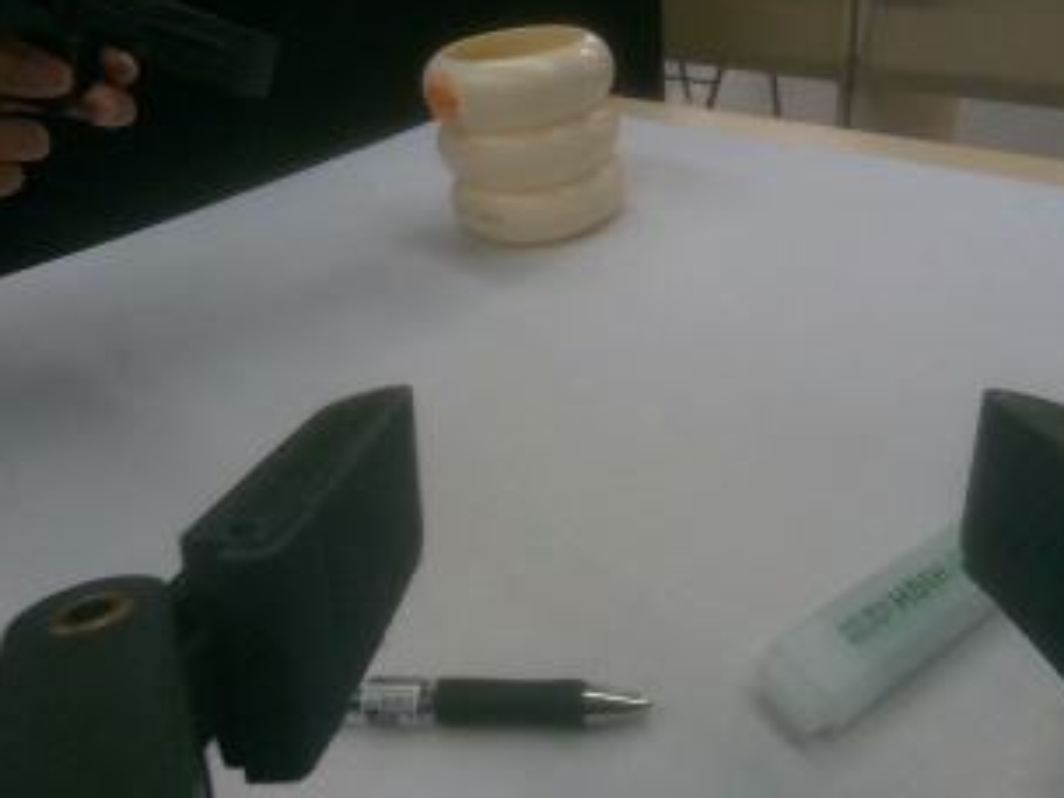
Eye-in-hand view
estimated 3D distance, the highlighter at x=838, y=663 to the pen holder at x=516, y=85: 306mm
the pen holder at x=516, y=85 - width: 94mm
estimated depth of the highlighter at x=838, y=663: 181mm
